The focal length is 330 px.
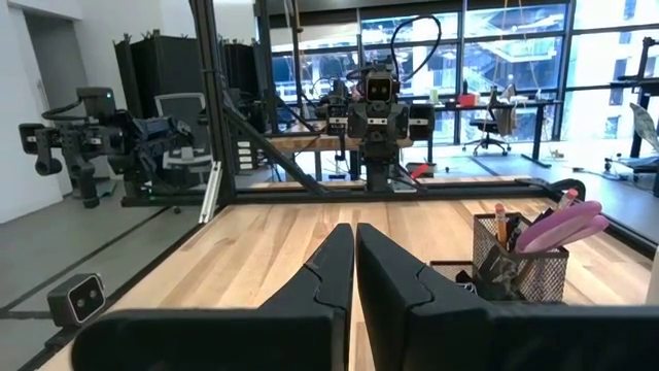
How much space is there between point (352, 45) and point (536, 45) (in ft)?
6.852

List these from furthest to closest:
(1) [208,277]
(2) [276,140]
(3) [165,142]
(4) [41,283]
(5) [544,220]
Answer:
(4) [41,283], (2) [276,140], (3) [165,142], (1) [208,277], (5) [544,220]

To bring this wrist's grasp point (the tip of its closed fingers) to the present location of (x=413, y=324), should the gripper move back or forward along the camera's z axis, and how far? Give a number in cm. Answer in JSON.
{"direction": "back", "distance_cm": 5.3}

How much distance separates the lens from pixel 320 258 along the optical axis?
7.9cm

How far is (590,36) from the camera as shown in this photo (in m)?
3.630

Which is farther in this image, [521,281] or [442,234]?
[442,234]

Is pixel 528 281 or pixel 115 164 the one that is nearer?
pixel 528 281

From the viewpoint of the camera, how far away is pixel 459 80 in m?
3.855

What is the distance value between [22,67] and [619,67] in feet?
20.583

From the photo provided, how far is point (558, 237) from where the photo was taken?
0.273 m

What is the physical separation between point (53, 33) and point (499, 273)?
15.456ft

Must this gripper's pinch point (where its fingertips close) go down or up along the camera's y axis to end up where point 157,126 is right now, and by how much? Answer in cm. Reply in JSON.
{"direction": "up", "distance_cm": 16.6}

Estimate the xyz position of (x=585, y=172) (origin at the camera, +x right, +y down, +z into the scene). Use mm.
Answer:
(2738, -135, 3519)

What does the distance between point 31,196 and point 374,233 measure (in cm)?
451.8

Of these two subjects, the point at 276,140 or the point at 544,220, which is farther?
the point at 276,140

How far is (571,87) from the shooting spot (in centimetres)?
374.7

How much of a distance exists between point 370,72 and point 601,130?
4469 mm

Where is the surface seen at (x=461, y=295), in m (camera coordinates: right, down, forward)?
(0.025, 0.020, 0.062)

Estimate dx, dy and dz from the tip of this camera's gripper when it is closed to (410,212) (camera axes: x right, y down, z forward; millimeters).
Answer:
(153, 36, 556)

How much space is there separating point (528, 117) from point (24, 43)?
5374 millimetres

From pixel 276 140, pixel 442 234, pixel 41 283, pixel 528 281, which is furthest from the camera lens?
pixel 41 283

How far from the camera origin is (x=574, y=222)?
25.6 cm

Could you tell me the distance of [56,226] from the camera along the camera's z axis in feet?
10.043

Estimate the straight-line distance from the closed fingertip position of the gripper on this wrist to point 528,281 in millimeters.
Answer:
280

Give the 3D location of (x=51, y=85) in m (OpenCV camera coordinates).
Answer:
(-2.986, -1.086, 3.588)

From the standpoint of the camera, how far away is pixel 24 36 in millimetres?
3315

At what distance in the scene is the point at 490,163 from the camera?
140.00 inches
